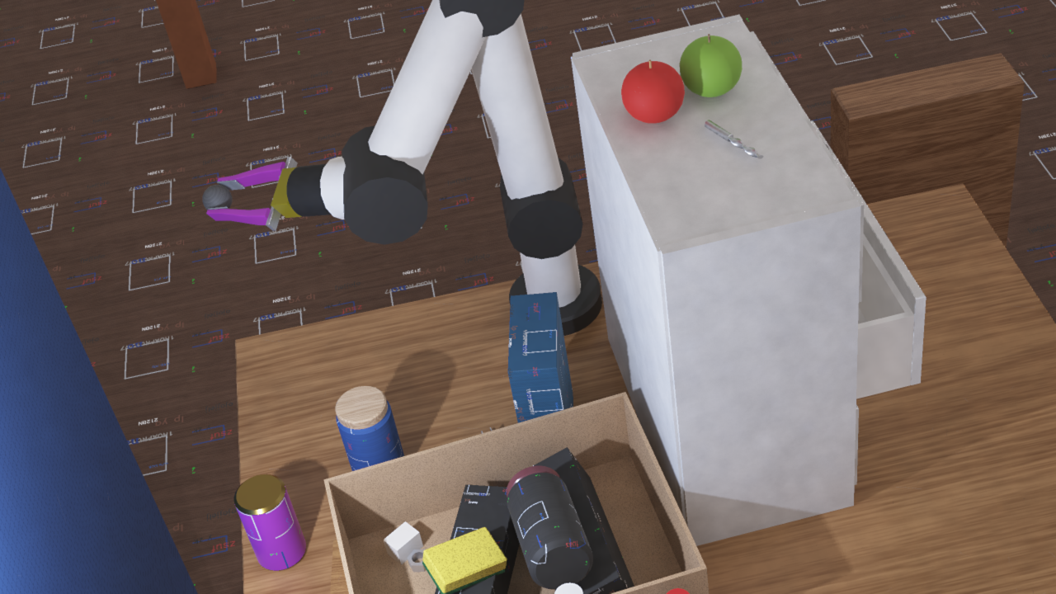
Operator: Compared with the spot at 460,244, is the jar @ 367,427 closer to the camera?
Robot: yes
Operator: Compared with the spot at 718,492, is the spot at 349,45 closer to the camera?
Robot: no
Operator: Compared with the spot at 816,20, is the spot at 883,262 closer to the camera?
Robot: yes
